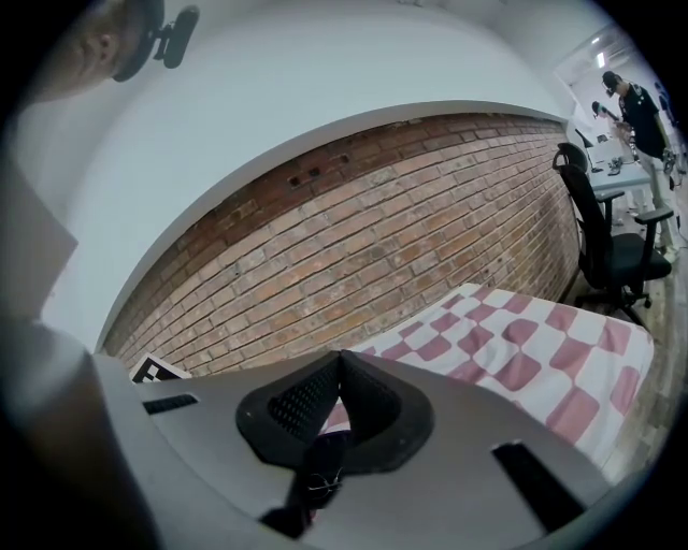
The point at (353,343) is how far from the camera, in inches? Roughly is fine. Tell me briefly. The camera is separated from the point at (353,343) by 22in.
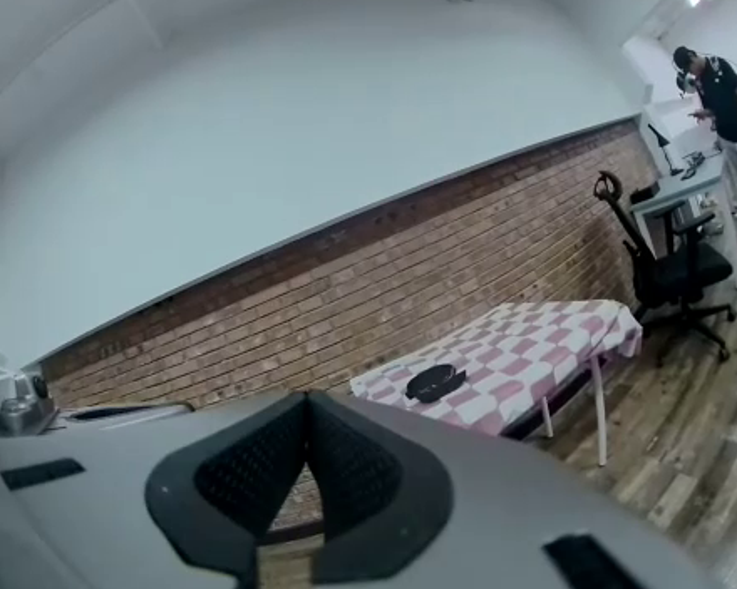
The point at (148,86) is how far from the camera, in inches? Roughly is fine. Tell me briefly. The camera is separated from the point at (148,86) by 29in.
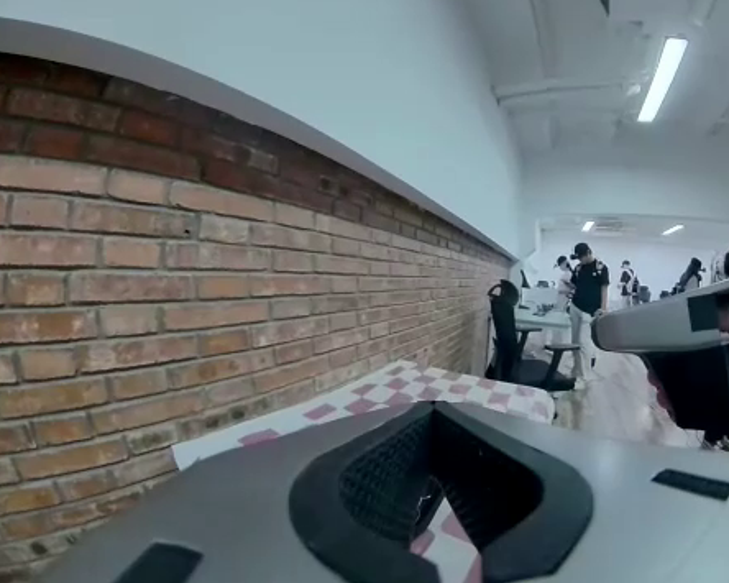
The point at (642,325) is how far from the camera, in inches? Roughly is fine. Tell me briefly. The camera is separated from the point at (642,325) by 3in.
